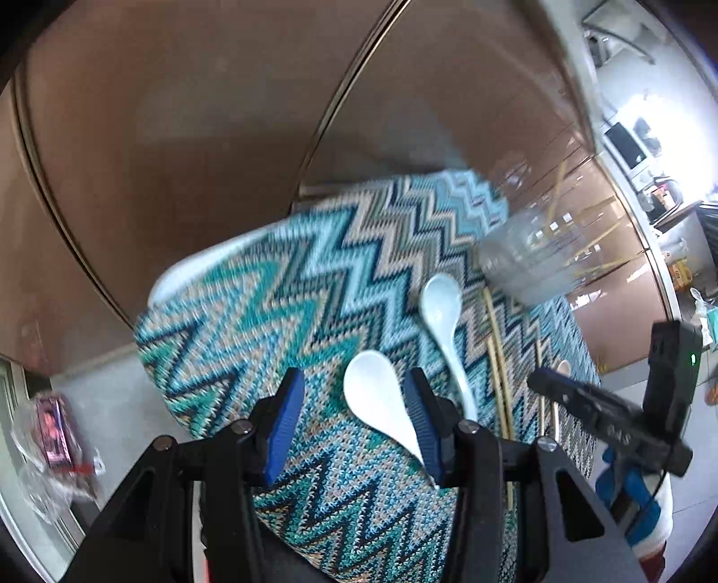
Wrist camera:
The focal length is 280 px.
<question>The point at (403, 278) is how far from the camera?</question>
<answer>Its depth is about 244 millimetres.</answer>
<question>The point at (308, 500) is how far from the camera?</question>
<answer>Its depth is about 138 millimetres.</answer>
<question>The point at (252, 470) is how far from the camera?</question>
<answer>Its depth is about 64 millimetres.</answer>
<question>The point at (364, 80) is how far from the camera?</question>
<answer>Its depth is about 181 millimetres.</answer>
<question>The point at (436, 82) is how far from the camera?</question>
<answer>Its depth is about 207 millimetres.</answer>
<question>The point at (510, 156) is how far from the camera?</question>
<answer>Its depth is about 452 millimetres.</answer>
